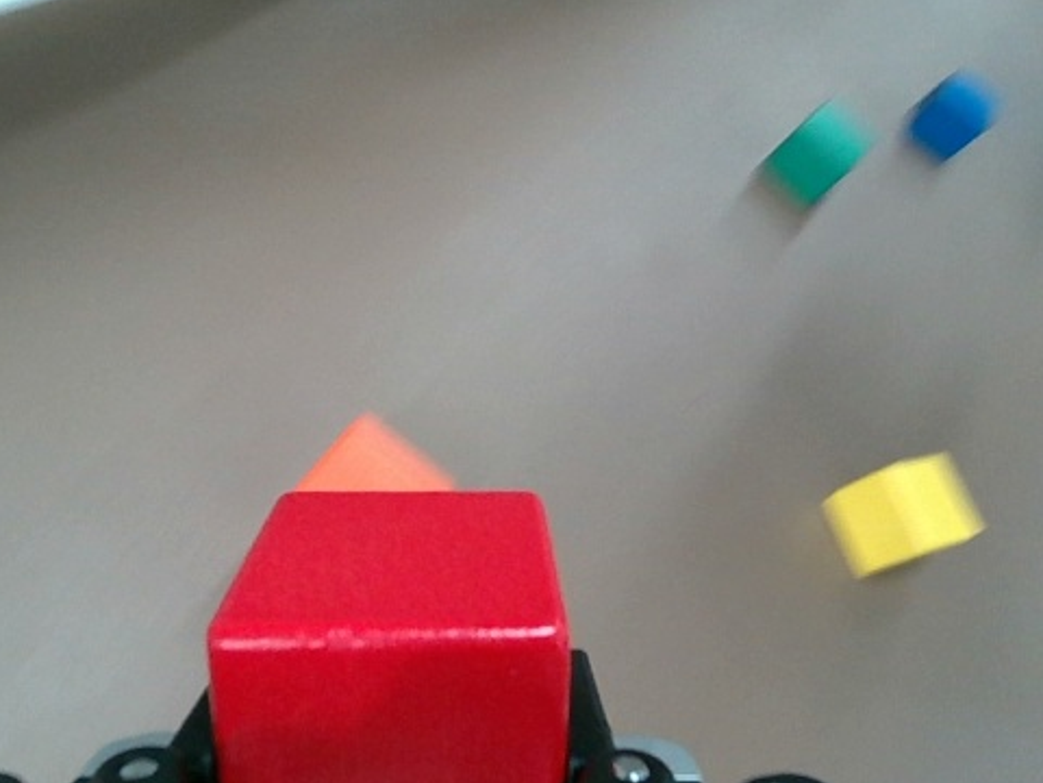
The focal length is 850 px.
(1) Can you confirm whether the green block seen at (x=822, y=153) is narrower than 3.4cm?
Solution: no
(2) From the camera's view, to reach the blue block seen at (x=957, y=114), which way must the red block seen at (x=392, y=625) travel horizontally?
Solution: right
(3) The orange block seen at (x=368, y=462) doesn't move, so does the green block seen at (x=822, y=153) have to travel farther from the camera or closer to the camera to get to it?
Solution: closer
